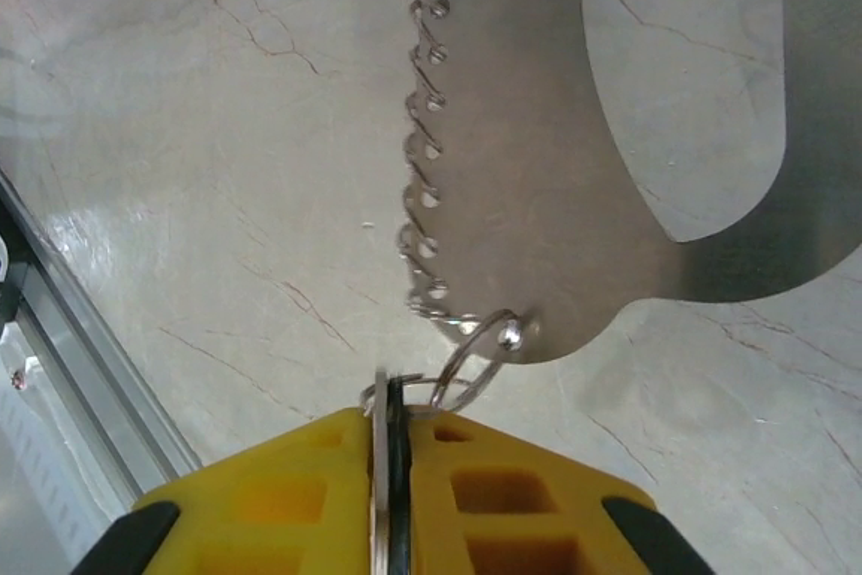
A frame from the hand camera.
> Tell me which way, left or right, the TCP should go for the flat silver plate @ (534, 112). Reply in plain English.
To center on the flat silver plate @ (534, 112), the arm must translate right.
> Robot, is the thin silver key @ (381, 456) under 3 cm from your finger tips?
yep
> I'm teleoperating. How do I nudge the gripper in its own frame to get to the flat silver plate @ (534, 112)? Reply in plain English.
Measured from the fingertips in the gripper frame, the flat silver plate @ (534, 112) lies 3.3 cm to the right, 3.6 cm up and 6.0 cm forward.
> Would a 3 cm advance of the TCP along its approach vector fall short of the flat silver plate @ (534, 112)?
yep
